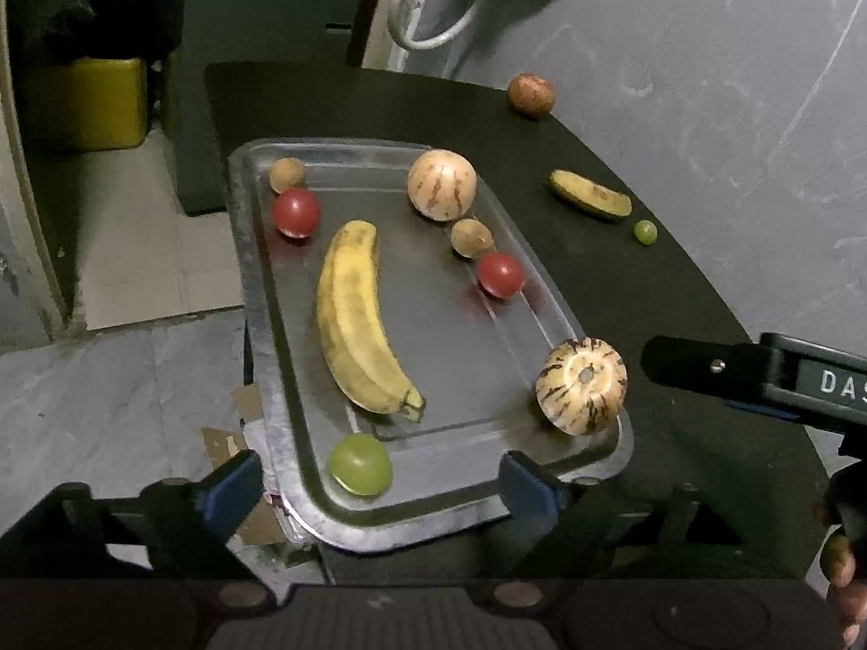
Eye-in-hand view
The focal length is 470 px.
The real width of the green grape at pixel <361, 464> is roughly 31 millimeters.
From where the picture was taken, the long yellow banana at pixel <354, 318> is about 227 millimeters away.
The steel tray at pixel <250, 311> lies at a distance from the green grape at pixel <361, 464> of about 99 millimeters.
